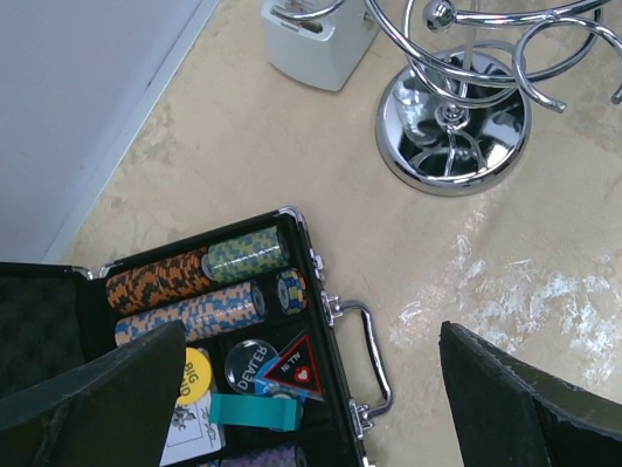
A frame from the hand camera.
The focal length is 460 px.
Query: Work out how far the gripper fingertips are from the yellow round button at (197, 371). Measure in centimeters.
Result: About 29.5 centimeters
